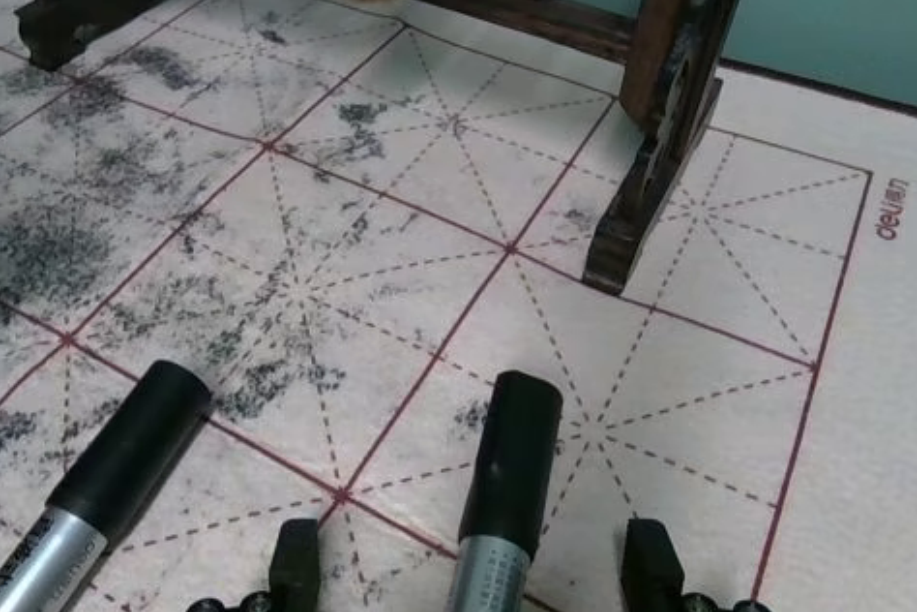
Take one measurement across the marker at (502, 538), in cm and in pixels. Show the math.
Actual span ≈ 1.8 cm
Edge pixels: (459, 529), (536, 545)
Span in pixels = √((536 - 459)² + (545 - 529)²) = 79 px
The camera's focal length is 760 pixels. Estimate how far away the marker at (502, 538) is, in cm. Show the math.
Depth = focal length · actual span / span in pixels = 760 · 1.8 / 79 = 17.3 cm
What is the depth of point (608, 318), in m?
0.23
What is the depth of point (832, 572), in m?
0.18
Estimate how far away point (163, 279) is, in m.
0.24
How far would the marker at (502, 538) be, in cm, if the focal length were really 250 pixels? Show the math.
Depth = focal length · actual span / span in pixels = 250 · 1.8 / 79 = 5.7 cm
